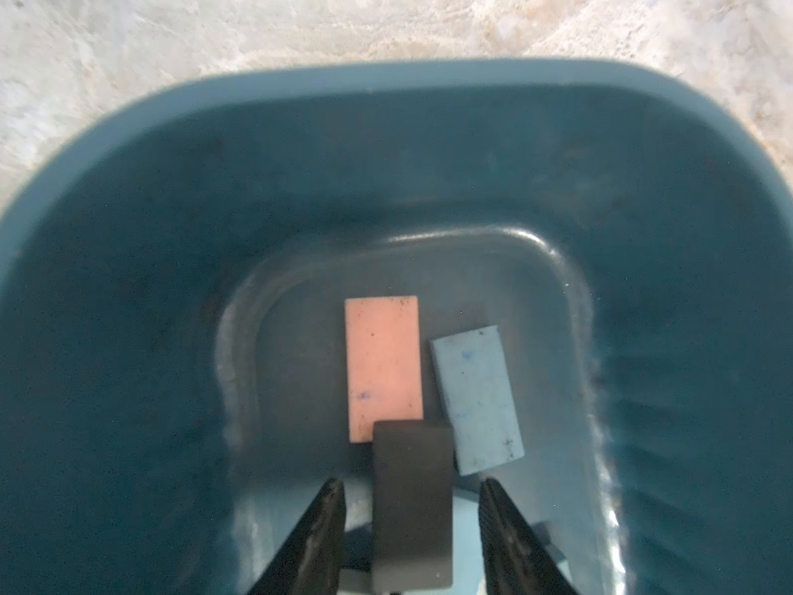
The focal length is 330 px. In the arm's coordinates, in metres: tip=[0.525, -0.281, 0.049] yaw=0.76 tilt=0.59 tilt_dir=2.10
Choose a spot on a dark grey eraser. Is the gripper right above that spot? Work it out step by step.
Dark grey eraser: pixel (413, 536)
Going straight down, the gripper lands at: (411, 482)
Error right in the image ≈ 0.000 m
Error up in the image ≈ -0.014 m
Image right, in the arm's axes = (cos(yaw), sin(yaw)) = (cos(0.76), sin(0.76)) = (0.725, 0.689)
Image up, in the arm's axes = (-sin(yaw), cos(yaw)) = (-0.689, 0.725)
Move = error right · image right + error up · image up = 0.000 · (0.725, 0.689) + (-0.014) · (-0.689, 0.725) = (0.010, -0.010) m
Target = tip + move = (0.525, -0.281) + (0.010, -0.010) = (0.535, -0.291) m
Distance to move = √(0.010² + (-0.010)²) = 0.014 m
Lined up (within 0.02 m)? 0.014 < 0.02, so yes
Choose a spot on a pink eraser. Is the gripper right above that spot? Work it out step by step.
Pink eraser: pixel (383, 369)
Going straight down, the gripper lands at: (411, 482)
Error right in the image ≈ -0.009 m
Error up in the image ≈ 0.032 m
Image right, in the arm's axes = (cos(yaw), sin(yaw)) = (cos(0.76), sin(0.76)) = (0.725, 0.689)
Image up, in the arm's axes = (-sin(yaw), cos(yaw)) = (-0.689, 0.725)
Move = error right · image right + error up · image up = -0.009 · (0.725, 0.689) + 0.032 · (-0.689, 0.725) = (-0.029, 0.017) m
Target = tip + move = (0.525, -0.281) + (-0.029, 0.017) = (0.496, -0.264) m
Distance to move = √((-0.029)² + 0.017²) = 0.034 m
Lined up (within 0.02 m)? 0.034 ≥ 0.02, so no
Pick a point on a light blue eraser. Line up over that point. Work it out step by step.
Light blue eraser: pixel (478, 398)
Going straight down, the gripper lands at: (411, 482)
Error right in the image ≈ 0.024 m
Error up in the image ≈ 0.021 m
Image right, in the arm's axes = (cos(yaw), sin(yaw)) = (cos(0.76), sin(0.76)) = (0.725, 0.689)
Image up, in the arm's axes = (-sin(yaw), cos(yaw)) = (-0.689, 0.725)
Move = error right · image right + error up · image up = 0.024 · (0.725, 0.689) + 0.021 · (-0.689, 0.725) = (0.003, 0.032) m
Target = tip + move = (0.525, -0.281) + (0.003, 0.032) = (0.528, -0.249) m
Distance to move = √(0.003² + 0.032²) = 0.032 m
Lined up before the move (within 0.02 m)? 0.032 ≥ 0.02, so no
